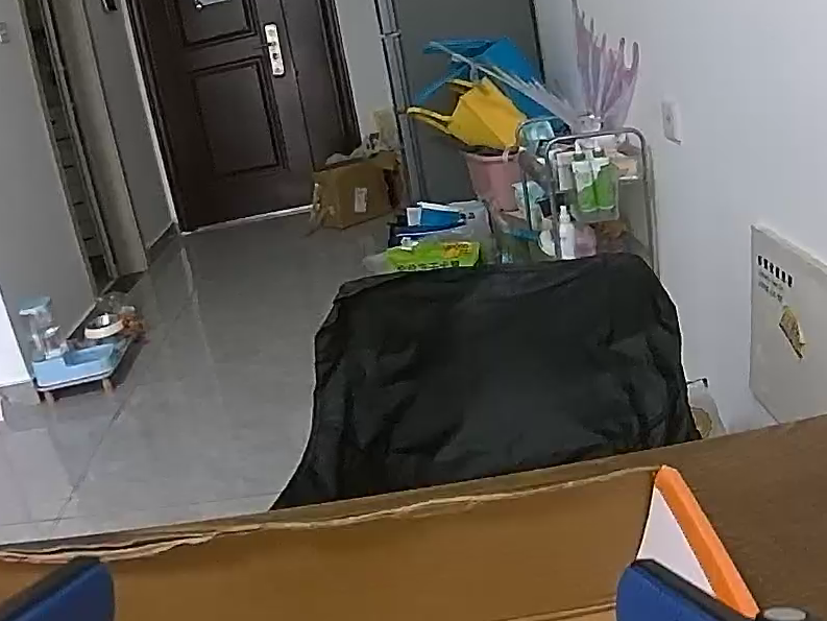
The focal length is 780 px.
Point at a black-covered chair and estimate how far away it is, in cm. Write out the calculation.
Pixel: (492, 380)
Opposite edges: (313, 395), (681, 338)
Span in the image = sqrt((681 - 313)**2 + (395 - 338)**2) = 372 px
Physical span ~ 49.8 cm
Distance = focal length * physical span / span in the image = 780 * 49.8 / 372 = 104.4 cm
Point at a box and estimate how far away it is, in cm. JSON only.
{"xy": [366, 567], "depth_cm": 30.3}
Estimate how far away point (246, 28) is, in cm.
408.9
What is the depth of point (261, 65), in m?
4.187
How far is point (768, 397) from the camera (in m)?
1.242
